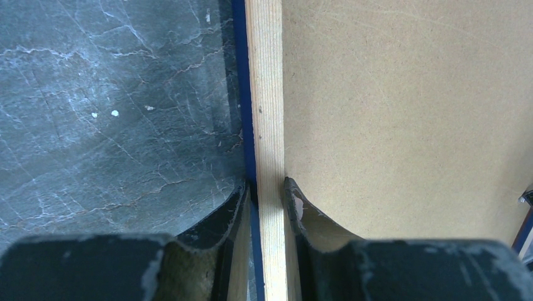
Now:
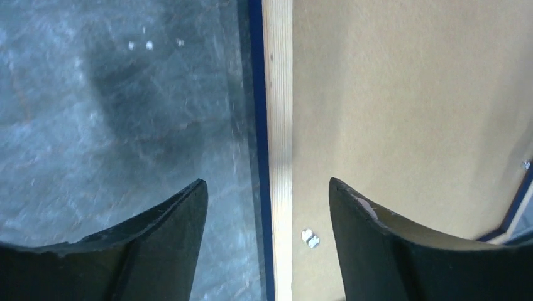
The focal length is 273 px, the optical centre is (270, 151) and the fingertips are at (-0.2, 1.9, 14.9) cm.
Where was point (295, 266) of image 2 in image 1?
out of view
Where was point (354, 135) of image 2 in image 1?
[351, 178]
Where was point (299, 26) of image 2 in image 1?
[291, 73]
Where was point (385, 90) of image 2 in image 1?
[384, 131]
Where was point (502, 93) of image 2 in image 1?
[507, 127]
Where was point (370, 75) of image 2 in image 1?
[368, 117]
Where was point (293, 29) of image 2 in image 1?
[283, 77]
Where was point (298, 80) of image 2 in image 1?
[290, 127]
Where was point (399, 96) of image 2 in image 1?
[399, 137]
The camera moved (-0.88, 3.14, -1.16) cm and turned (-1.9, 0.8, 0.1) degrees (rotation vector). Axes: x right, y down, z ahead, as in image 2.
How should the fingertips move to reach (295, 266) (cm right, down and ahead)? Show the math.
Same point in image 1: out of view, so can't triangulate
Estimated depth: about 23.0 cm
Right of the camera = (x - centre x) * depth / focal length = (295 - 270) * 23.0 / 273 = 2.1 cm
Down from the camera = (y - centre y) * depth / focal length = (266 - 151) * 23.0 / 273 = 9.7 cm
From the fingertips = (right, down, depth) - fingertips = (2.1, 9.7, 23.0) - (-0.2, 1.9, 14.9) = (2.3, 7.8, 8.1) cm
If I closed now, would that point be between the fingertips? no
